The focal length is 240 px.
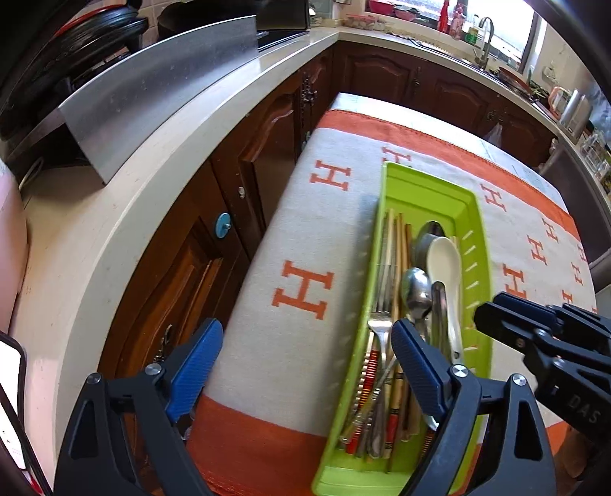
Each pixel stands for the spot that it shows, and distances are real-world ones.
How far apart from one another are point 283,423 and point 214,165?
280 millimetres

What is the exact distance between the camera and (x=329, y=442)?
0.112 metres

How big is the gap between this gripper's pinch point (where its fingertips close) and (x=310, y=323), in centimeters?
6.5

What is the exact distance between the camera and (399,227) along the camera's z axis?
0.759 ft

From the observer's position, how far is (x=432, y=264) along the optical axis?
19.3 cm

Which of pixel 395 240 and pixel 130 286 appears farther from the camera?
pixel 395 240

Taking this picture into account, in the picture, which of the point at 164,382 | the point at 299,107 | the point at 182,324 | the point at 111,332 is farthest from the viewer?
the point at 299,107

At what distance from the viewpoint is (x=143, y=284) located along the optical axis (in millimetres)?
187

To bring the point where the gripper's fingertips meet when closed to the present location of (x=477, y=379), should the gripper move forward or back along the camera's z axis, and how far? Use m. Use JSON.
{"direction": "back", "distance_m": 0.070}

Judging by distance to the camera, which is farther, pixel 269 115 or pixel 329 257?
pixel 269 115

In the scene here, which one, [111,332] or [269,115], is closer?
[111,332]

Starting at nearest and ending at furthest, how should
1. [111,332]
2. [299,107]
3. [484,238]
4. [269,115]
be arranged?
[111,332], [484,238], [269,115], [299,107]

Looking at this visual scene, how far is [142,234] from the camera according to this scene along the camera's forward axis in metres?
0.149

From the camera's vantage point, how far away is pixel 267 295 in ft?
0.665

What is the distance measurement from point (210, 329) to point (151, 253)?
142 millimetres

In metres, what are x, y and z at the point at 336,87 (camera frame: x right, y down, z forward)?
(0.134, -0.711, 0.777)

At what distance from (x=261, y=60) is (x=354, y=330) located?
1.373 feet

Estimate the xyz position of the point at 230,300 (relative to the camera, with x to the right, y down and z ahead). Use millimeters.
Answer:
(-133, 73, 404)

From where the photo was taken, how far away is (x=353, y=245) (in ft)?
0.746

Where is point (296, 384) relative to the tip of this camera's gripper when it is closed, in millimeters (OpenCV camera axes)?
(-6, 65, 38)

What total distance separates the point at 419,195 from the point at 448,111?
84.3 cm

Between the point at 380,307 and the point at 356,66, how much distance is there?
93.3 centimetres

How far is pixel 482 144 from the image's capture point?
14.21 inches

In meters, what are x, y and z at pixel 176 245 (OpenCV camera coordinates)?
(-0.139, -0.015, 0.231)

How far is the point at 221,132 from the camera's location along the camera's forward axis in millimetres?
212

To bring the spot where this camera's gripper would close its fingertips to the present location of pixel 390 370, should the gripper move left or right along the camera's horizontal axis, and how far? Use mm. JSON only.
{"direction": "right", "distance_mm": 69}

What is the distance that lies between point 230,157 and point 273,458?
340 millimetres
